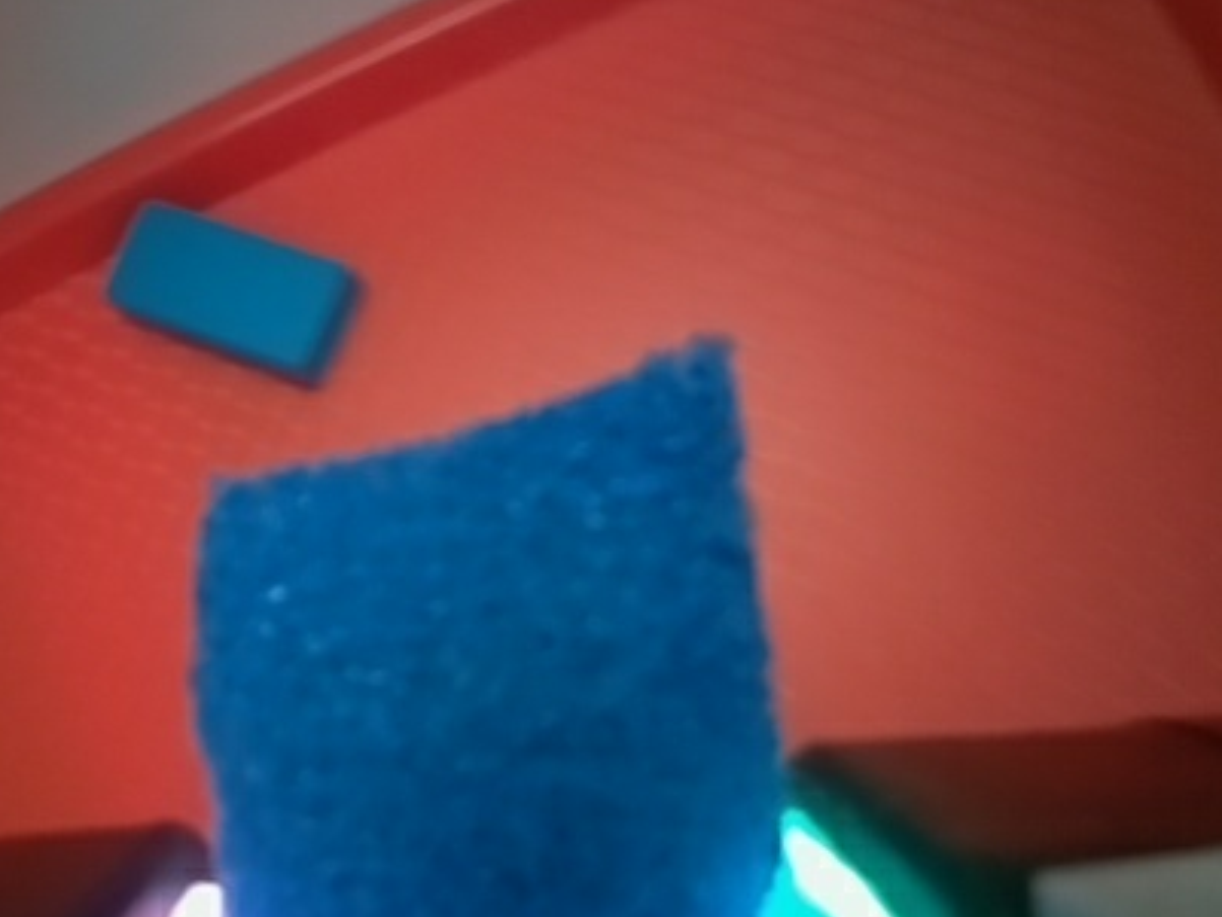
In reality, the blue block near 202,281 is 0.030m wide.
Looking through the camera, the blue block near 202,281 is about 0.249m away.
